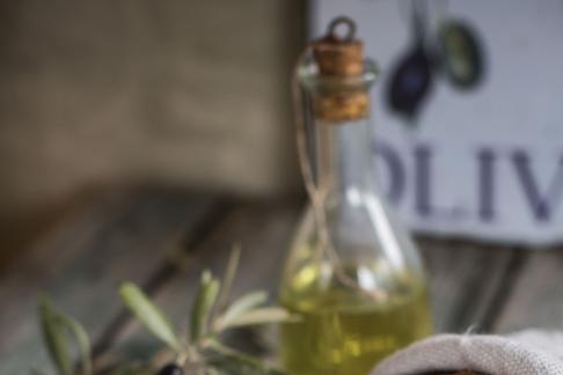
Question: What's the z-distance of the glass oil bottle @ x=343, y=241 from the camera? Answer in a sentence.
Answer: The distance between the lens and the glass oil bottle @ x=343, y=241 is 82.5 cm.

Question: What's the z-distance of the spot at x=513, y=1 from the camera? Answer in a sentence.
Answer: The distance between the lens and the spot at x=513, y=1 is 101.0 cm.

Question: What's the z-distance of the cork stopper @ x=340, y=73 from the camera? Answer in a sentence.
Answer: The distance between the lens and the cork stopper @ x=340, y=73 is 79.2 cm.

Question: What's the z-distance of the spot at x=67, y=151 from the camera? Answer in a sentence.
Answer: The distance between the lens and the spot at x=67, y=151 is 114.4 cm.

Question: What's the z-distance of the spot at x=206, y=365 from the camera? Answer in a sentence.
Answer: The distance between the lens and the spot at x=206, y=365 is 83.1 cm.

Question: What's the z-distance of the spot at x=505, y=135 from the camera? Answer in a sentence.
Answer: The distance between the lens and the spot at x=505, y=135 is 103.8 cm.

